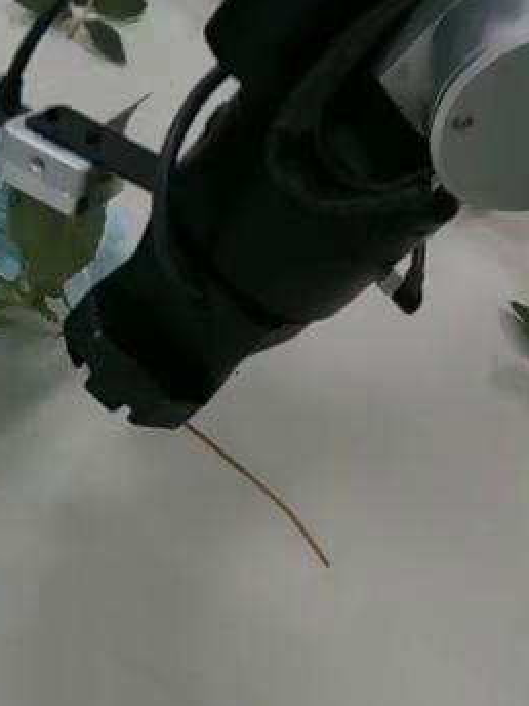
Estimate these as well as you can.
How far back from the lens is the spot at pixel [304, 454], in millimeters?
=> 492 mm
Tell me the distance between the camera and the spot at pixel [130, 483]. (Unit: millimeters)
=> 439 mm
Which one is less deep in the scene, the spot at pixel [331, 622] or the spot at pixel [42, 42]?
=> the spot at pixel [331, 622]
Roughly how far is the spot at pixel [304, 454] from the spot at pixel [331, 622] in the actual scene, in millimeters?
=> 104 mm
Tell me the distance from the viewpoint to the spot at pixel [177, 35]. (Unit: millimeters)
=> 704 mm
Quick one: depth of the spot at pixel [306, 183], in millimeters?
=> 243 mm
